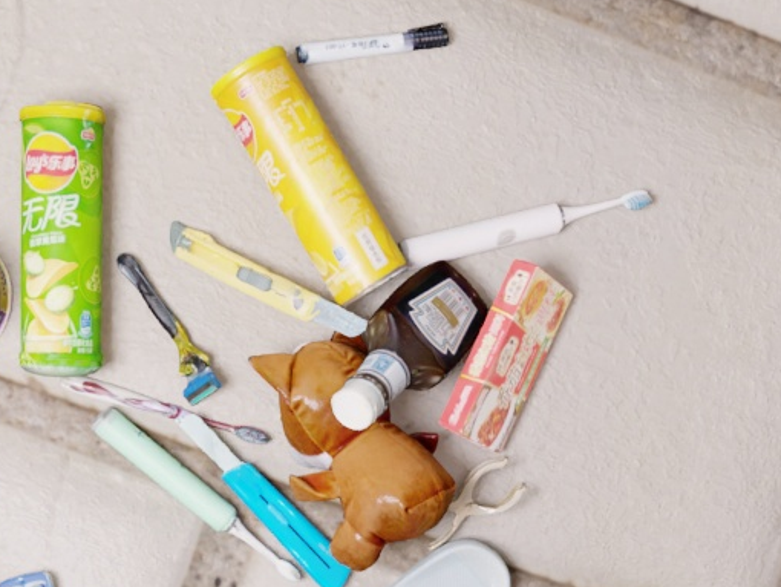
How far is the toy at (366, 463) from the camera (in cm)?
117.1
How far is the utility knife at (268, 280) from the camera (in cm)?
118.5
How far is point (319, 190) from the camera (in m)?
1.136
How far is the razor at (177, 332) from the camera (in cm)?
120.1
